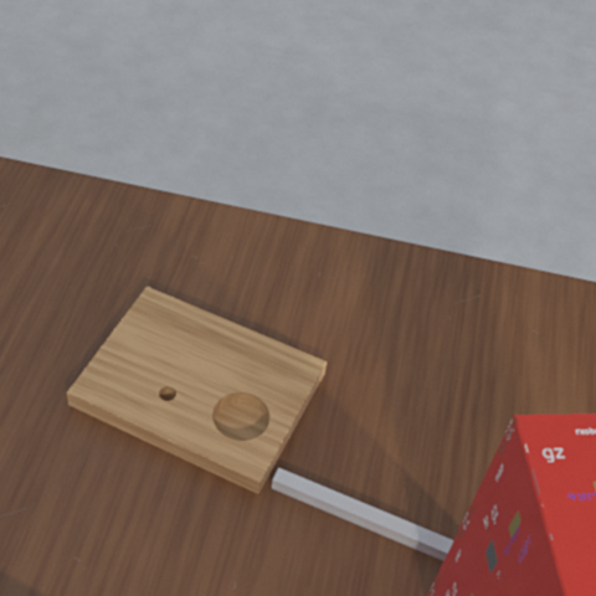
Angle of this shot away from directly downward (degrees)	41°
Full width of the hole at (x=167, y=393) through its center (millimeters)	11 mm
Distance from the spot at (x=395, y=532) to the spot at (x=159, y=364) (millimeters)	181 mm
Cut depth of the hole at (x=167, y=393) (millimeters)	13 mm
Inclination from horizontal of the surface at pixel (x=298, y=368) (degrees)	0°
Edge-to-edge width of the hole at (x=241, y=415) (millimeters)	36 mm
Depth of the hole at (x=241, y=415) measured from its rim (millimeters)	13 mm
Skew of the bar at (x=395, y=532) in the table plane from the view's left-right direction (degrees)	22°
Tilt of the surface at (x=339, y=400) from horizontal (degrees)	0°
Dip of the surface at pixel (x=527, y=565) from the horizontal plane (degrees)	90°
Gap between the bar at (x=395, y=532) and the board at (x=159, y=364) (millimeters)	5 mm
